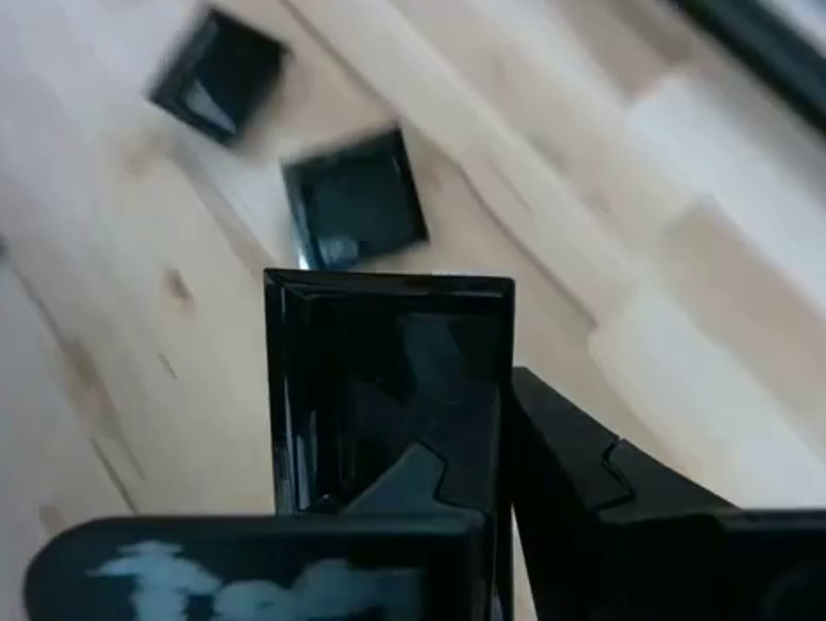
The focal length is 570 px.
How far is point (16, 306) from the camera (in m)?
0.316
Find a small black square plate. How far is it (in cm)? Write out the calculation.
Position in the image: (217, 83)
Endpoints: (189, 123), (251, 29)
Size in the image = sqrt((251 - 189)**2 + (123 - 29)**2) = 113 px
Real size ~ 6.1 cm
Distance = focal length * real size / size in the image = 570 * 6.1 / 113 = 30.8 cm
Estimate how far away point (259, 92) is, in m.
0.307
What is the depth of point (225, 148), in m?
0.309
